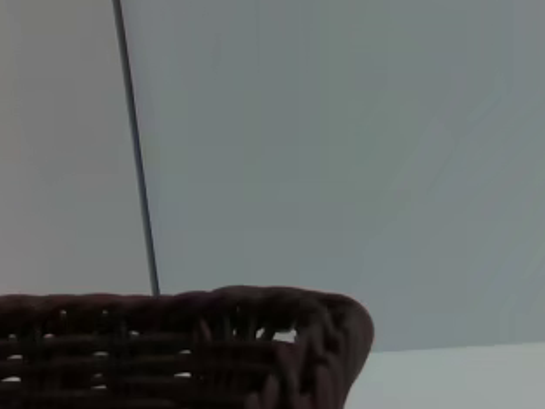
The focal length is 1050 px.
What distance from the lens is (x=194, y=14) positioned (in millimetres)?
462

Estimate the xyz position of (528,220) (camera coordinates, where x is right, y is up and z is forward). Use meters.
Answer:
(0.115, -0.007, 0.468)

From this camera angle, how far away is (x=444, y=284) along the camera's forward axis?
19.17 inches

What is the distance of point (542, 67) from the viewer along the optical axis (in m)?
0.439

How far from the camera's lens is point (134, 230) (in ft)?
1.655

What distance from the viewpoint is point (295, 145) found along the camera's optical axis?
0.475m

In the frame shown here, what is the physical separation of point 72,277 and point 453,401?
0.190m

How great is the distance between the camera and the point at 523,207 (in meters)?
0.465

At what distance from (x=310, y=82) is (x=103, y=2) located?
9.6 centimetres

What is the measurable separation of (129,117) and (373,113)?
0.368 ft

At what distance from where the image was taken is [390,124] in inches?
18.05

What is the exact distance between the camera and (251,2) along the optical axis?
0.454 meters

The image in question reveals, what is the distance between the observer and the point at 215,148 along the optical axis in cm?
48.5

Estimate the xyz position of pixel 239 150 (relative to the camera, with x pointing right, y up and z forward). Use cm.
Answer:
(-1.5, 2.5, 48.2)

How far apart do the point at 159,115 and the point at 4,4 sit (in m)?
0.081

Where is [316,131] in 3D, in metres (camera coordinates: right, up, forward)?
(0.019, 0.033, 0.470)

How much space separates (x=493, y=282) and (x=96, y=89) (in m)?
0.201
